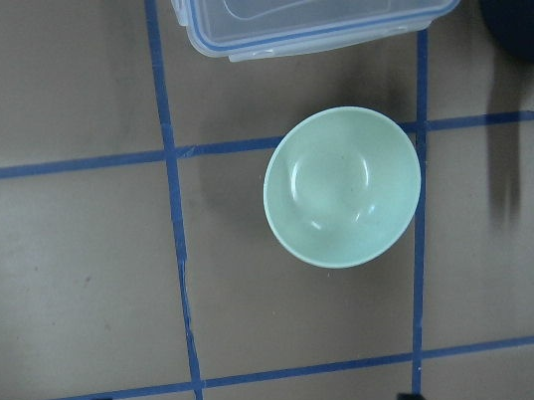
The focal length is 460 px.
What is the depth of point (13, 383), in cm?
47.6
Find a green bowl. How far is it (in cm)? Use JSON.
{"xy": [342, 179], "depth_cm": 44.2}
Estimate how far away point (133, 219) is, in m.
0.441
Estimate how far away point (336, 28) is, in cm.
33.6
